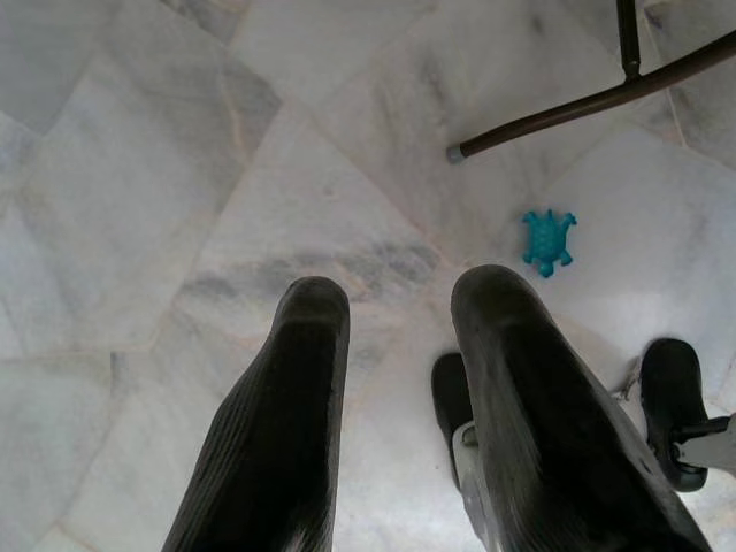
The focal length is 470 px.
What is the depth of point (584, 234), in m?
0.619
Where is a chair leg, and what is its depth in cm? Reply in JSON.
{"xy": [574, 109], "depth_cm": 49.4}
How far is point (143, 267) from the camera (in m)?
0.681
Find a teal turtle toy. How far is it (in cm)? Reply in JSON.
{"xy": [547, 239], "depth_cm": 61.6}
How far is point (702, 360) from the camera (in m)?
0.603
